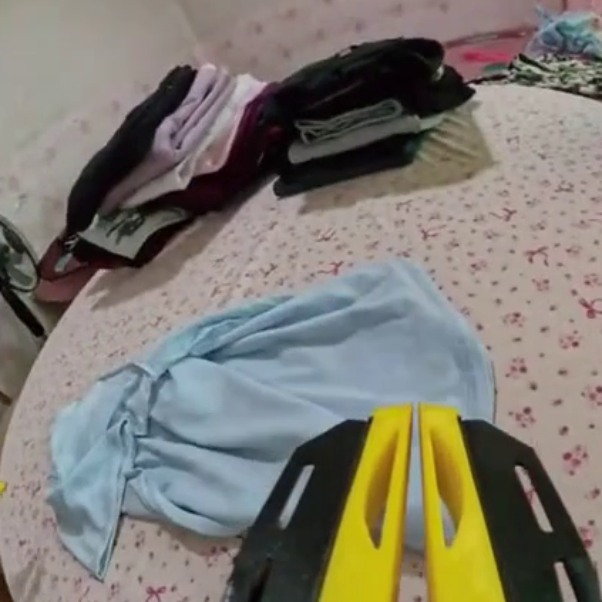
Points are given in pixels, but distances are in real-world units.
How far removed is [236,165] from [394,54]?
421 mm

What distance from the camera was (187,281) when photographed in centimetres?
71.2

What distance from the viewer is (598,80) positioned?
0.848 m

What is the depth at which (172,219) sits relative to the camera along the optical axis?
90.3 centimetres

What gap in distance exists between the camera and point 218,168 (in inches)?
32.38

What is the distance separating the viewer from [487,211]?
461 millimetres

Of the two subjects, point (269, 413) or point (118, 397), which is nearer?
point (269, 413)

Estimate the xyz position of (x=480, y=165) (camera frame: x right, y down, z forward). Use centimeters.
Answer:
(25.5, -21.7, 56.1)

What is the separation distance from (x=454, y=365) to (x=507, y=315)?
73mm

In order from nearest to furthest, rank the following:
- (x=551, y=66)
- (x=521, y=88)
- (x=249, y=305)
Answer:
(x=249, y=305) → (x=521, y=88) → (x=551, y=66)

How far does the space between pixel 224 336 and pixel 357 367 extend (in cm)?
17.8

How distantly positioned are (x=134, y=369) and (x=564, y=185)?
584mm

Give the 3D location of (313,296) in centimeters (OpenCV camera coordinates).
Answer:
(1.3, -0.5, 44.3)

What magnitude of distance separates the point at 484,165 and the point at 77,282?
1.907 m

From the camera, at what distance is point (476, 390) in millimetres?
282

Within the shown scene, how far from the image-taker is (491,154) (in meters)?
0.577

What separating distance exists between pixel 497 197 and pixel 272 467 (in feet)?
1.390

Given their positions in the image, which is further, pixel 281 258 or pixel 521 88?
pixel 521 88

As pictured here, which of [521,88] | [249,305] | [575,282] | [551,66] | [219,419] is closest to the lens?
[575,282]

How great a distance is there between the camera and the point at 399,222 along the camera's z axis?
1.727 ft

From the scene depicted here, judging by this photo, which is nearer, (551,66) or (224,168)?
(224,168)

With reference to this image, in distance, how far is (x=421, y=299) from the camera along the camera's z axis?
1.239 ft

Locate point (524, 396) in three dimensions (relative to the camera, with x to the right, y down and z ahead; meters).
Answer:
(0.166, 0.066, 0.260)
